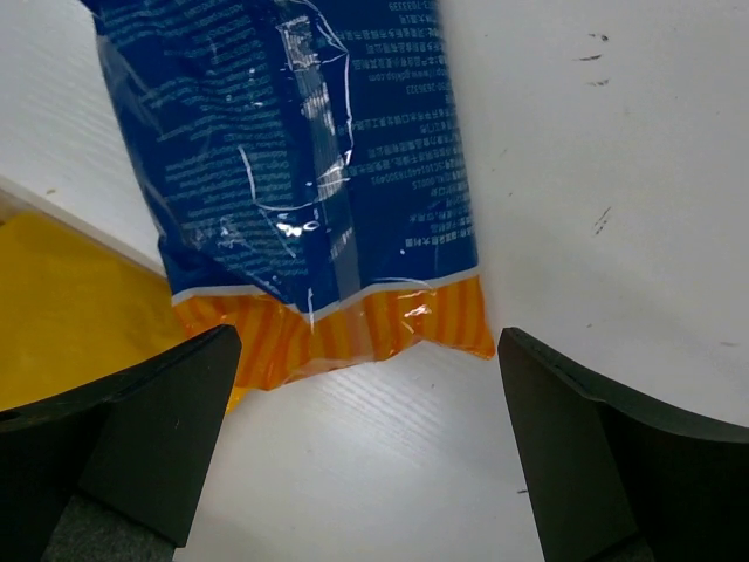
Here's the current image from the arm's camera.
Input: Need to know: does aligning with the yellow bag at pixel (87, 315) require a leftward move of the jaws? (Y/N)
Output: Y.
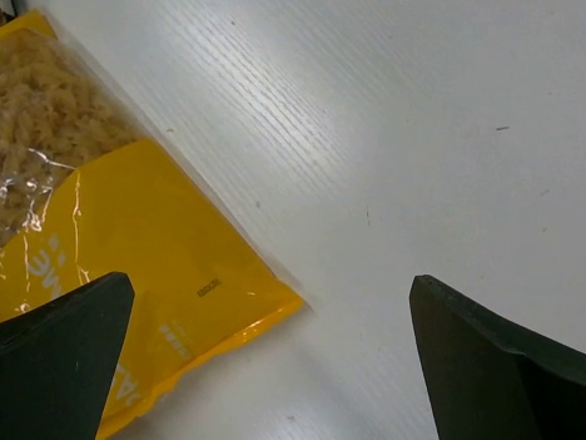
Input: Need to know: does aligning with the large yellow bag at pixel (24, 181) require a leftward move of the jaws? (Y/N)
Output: Y.
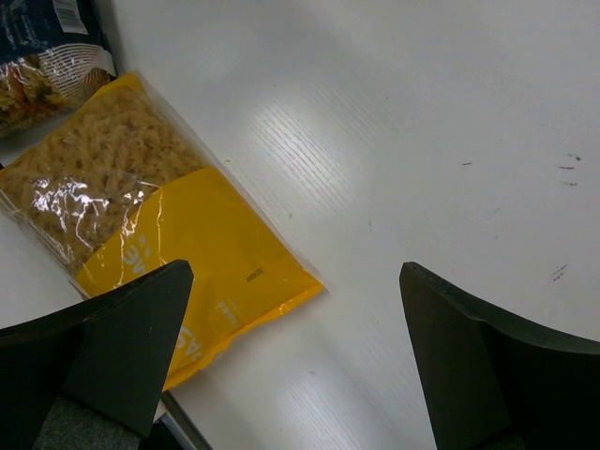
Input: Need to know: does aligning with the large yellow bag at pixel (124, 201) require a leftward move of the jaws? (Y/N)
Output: Y.
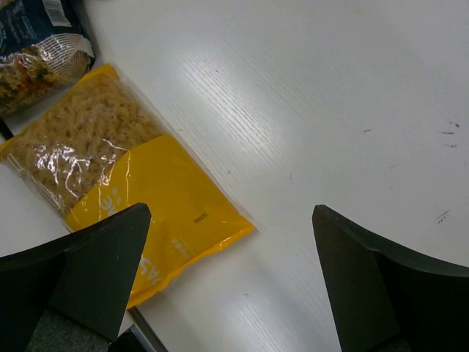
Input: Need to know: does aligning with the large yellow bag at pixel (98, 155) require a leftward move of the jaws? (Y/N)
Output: Y.
